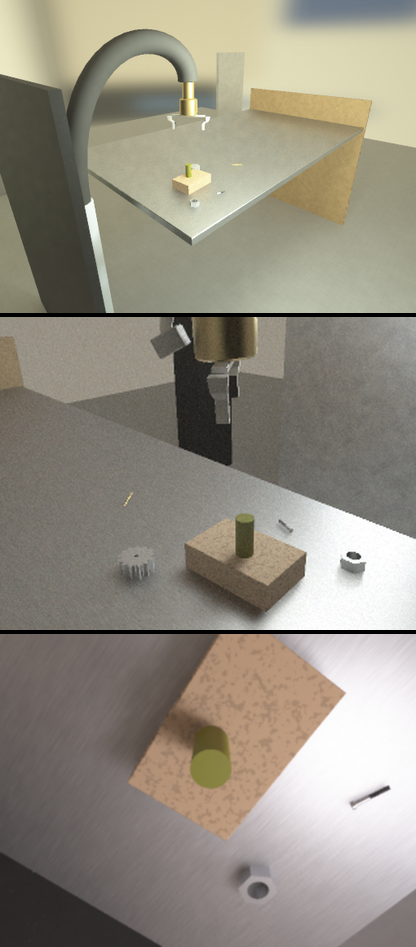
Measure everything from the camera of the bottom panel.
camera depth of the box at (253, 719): 10.2 inches
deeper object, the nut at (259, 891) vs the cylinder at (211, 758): The nut
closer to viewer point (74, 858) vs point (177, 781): Point (177, 781)
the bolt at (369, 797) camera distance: 12.6 inches
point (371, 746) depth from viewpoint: 12.1 inches
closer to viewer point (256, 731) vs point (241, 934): Point (256, 731)
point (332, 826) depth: 13.3 inches
